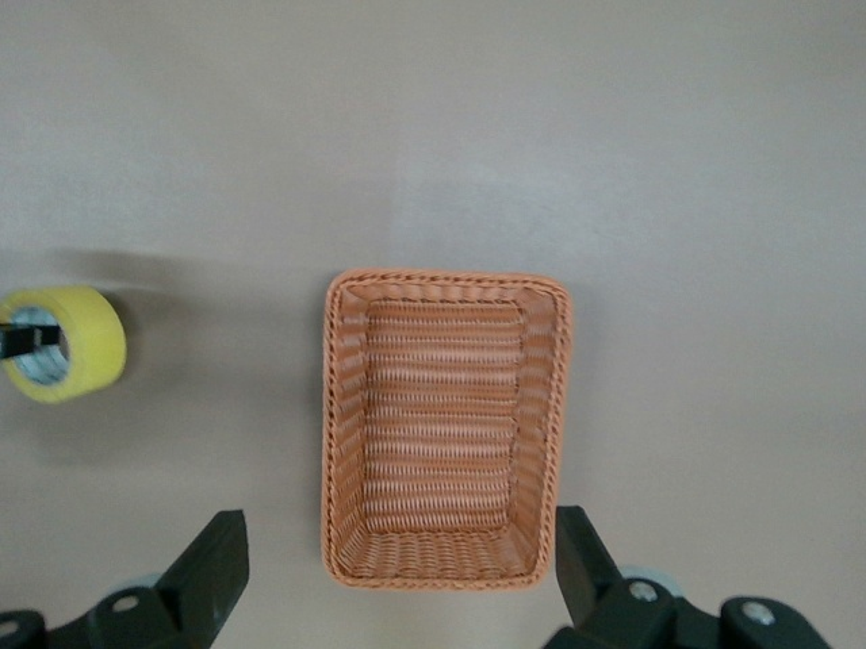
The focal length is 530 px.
Prompt: Should a centred tool travel towards or away from the right side of the frame to grab the tape?
Response: Away from.

Prompt: Could the gripper sweep through the whole right half of the photo and hit the tape?
Response: No.

